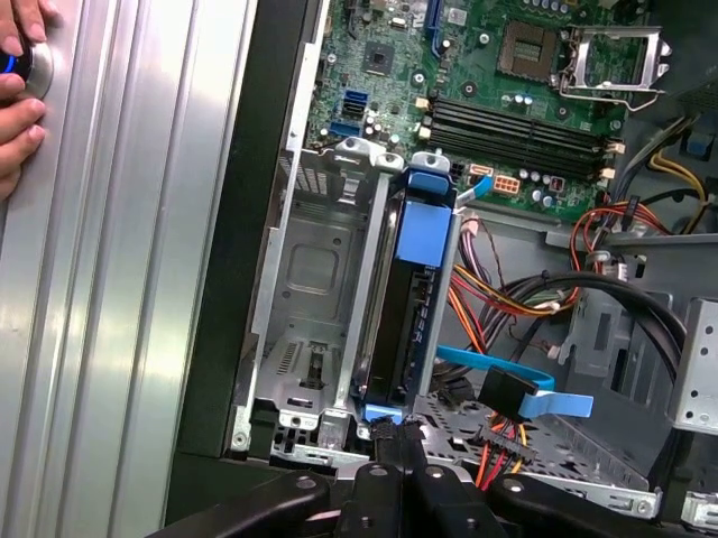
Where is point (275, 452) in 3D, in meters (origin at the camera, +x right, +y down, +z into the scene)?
(-0.035, 0.075, 0.187)

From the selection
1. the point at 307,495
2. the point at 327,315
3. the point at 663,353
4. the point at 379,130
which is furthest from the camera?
the point at 327,315

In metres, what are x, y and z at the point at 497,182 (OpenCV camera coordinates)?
(0.103, -0.069, 0.329)

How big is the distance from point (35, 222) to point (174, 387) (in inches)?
6.50

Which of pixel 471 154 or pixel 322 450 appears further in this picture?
pixel 471 154

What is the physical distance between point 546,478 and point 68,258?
1.163ft

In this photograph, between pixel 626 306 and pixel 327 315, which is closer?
pixel 626 306

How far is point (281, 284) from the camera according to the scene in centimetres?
34.7

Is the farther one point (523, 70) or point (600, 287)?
point (523, 70)

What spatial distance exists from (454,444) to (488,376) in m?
0.085

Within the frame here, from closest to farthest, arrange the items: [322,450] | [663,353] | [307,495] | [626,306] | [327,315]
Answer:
1. [307,495]
2. [322,450]
3. [663,353]
4. [626,306]
5. [327,315]

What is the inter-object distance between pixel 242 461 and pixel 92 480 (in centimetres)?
24.8

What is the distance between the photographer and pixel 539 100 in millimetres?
340

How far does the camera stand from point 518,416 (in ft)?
0.467

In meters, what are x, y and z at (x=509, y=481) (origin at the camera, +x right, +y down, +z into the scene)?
(0.038, 0.052, 0.112)

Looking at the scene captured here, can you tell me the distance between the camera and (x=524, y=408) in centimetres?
14.2

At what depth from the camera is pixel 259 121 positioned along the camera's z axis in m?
0.173

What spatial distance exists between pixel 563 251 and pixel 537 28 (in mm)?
173

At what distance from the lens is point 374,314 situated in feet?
0.668

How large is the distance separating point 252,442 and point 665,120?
38.4 centimetres

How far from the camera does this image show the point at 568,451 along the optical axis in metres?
0.265

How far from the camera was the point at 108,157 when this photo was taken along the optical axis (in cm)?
33.8

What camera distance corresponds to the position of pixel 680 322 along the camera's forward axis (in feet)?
0.780
